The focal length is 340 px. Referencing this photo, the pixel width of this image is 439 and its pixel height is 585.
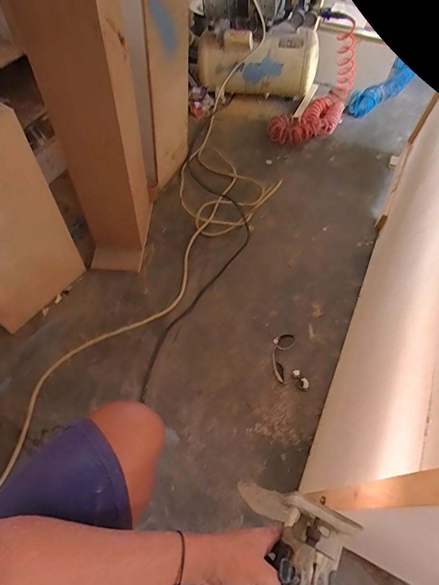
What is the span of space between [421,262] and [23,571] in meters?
0.658

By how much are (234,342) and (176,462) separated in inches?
12.24

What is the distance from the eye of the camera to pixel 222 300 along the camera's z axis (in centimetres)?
95.1

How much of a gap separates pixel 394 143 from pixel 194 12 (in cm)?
130.7

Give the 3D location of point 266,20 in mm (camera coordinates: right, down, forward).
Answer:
(189, -1099, 1357)

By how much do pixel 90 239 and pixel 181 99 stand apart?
540 mm

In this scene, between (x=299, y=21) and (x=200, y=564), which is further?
(x=299, y=21)

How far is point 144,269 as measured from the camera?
3.301ft

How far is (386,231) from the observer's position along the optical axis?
1010 mm

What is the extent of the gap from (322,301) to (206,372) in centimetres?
40.4

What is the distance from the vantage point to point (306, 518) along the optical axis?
46.8cm

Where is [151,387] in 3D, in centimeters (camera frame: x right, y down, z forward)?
(-16.2, 22.7, 80.2)

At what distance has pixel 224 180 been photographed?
124.1 cm

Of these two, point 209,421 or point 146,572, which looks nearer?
point 146,572

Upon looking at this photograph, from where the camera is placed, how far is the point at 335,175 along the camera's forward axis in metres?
1.343

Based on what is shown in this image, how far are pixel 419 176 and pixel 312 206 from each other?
368 millimetres

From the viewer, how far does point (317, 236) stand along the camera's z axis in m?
1.135

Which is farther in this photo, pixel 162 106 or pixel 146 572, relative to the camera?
pixel 162 106

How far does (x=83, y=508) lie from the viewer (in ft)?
1.306

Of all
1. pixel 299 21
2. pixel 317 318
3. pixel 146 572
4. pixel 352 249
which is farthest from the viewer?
pixel 299 21

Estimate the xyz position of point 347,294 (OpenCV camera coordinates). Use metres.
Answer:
(0.382, 0.005, 1.004)

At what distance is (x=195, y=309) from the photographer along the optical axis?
932 millimetres

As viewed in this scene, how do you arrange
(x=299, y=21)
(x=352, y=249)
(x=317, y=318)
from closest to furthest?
(x=317, y=318)
(x=352, y=249)
(x=299, y=21)
